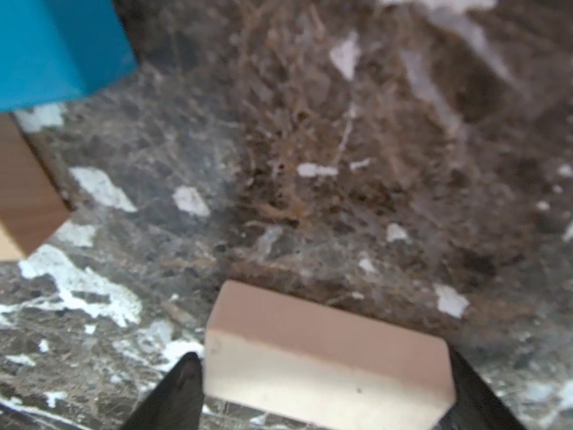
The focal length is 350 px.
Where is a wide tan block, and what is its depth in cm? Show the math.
Position in the image: (316, 364)
Edges: (206, 334), (453, 402)
Size in pixels = √((453 - 206)² + (402 - 334)²) = 256 px
Real size ≈ 6.0 cm
Distance = focal length × real size / size in pixels = 350 × 6.0 / 256 = 8.2 cm
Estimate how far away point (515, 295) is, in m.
0.081
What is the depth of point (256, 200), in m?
0.077
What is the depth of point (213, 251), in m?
0.087
